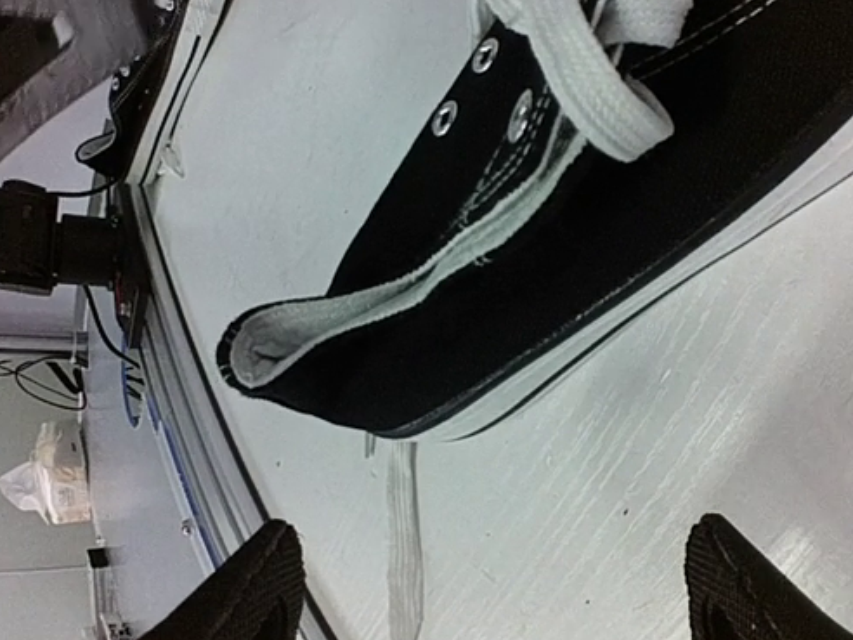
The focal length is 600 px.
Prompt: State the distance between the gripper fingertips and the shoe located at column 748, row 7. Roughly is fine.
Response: 10 centimeters

